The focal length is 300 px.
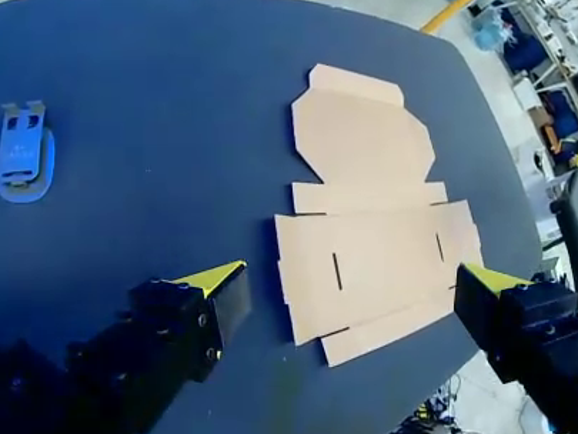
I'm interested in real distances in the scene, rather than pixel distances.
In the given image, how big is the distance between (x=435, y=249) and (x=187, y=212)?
0.349 meters

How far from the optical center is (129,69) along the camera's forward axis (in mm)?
291

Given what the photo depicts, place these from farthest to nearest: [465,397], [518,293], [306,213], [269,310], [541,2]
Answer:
[541,2], [465,397], [306,213], [269,310], [518,293]

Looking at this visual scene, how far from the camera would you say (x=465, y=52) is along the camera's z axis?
241.5 cm

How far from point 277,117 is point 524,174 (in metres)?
2.231

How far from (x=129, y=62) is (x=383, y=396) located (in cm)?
51.0

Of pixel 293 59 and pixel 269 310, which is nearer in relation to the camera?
pixel 269 310

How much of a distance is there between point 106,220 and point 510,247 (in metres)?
0.699

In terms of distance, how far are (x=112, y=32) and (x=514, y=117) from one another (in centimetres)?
365.4

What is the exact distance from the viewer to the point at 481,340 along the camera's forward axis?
79 mm

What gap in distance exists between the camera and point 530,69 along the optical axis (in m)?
2.800

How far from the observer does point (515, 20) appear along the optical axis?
8.828ft

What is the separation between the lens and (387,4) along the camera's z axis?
77.69 inches

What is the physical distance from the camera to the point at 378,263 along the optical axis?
37.0 centimetres

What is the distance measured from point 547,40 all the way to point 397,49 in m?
4.232

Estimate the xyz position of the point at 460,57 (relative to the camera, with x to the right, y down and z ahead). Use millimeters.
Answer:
(467, -436, 652)

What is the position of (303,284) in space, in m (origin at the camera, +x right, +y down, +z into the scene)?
(0.013, 0.074, 0.322)

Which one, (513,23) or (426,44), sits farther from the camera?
(513,23)

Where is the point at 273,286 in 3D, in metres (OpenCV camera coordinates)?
(-0.018, 0.073, 0.312)

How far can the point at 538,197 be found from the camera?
157.9cm

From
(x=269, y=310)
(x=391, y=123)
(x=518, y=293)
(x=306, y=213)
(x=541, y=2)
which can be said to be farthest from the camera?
(x=541, y=2)

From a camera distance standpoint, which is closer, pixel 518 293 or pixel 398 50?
pixel 518 293

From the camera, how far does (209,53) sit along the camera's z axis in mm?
339
